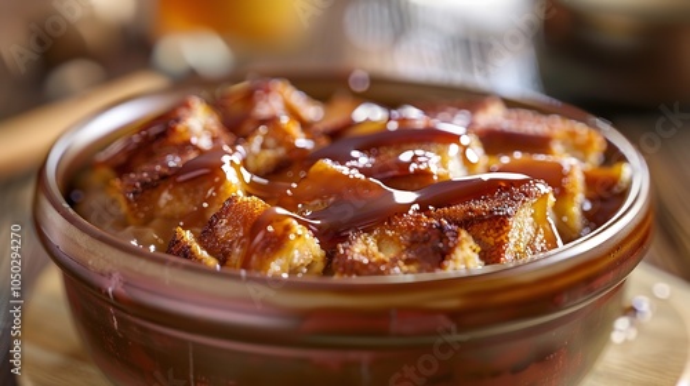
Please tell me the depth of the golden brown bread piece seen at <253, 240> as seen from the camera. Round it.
32cm
